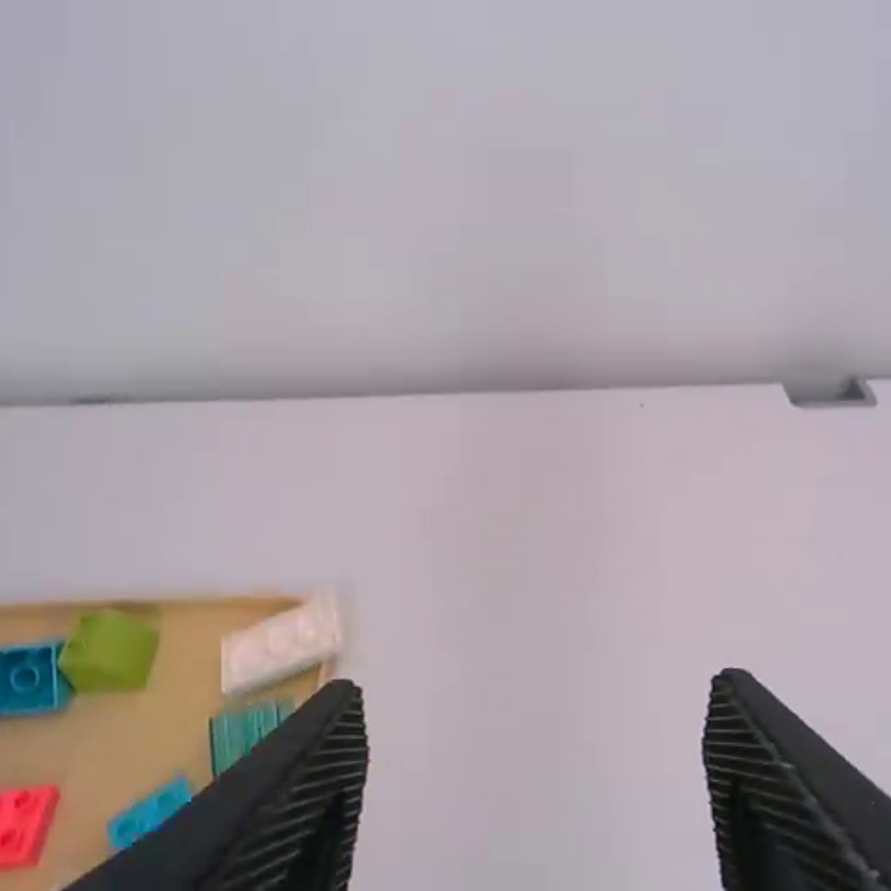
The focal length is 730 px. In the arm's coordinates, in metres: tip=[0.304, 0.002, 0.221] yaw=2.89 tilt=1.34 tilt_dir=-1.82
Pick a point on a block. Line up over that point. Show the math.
Block: at (112, 648)
Where the gripper would land: below the image
Gap right in the image ≈ -0.216 m
Gap up in the image ≈ 0.168 m
Image right, in the arm's axes = (cos(yaw), sin(yaw)) = (cos(2.89), sin(2.89)) = (-0.969, 0.249)
Image up, in the arm's axes = (-sin(yaw), cos(yaw)) = (-0.249, -0.969)
Move = gap right × image right + gap up × image up = -0.216 × (-0.969, 0.249) + 0.168 × (-0.249, -0.969) = (0.167, -0.217) m
Goal = tip + move = (0.304, 0.002) + (0.167, -0.217) = (0.471, -0.215) m
Distance to move = √(0.167² + (-0.217)²) = 0.274 m
Lined up to begin with (within 0.02 m)? 0.274 ≥ 0.02, so no
